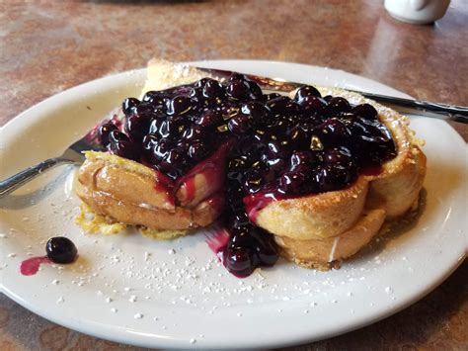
I want to know how far the point at (301, 204) is from the camera.
Answer: Around 371 millimeters
Give me the range from the camera to the glossy berry topping located at (256, 150).
Answer: Around 393 millimeters
Which is at less depth: the point at (330, 213) or the point at (457, 163)?
Answer: The point at (330, 213)
Compute the depth of the point at (447, 171) in camera coordinates.
Answer: Around 426 millimeters
